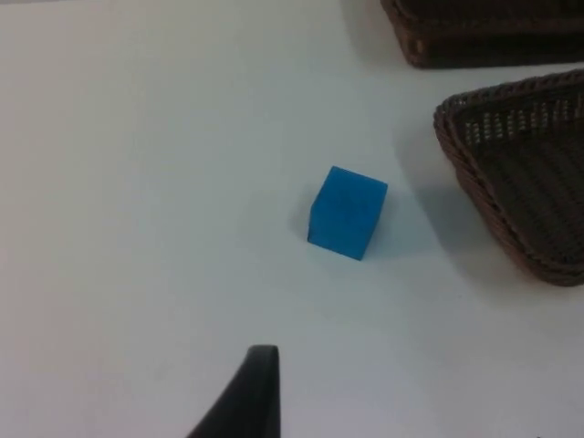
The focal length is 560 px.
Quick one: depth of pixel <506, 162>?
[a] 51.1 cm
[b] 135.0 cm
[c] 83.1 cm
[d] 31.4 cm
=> [a] 51.1 cm
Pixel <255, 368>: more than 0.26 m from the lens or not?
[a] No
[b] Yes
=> [a] No
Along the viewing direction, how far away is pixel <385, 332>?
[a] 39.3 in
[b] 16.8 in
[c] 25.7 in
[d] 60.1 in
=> [b] 16.8 in
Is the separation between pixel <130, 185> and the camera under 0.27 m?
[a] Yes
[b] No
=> [b] No
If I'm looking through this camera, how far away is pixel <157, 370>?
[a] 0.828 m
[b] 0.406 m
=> [b] 0.406 m
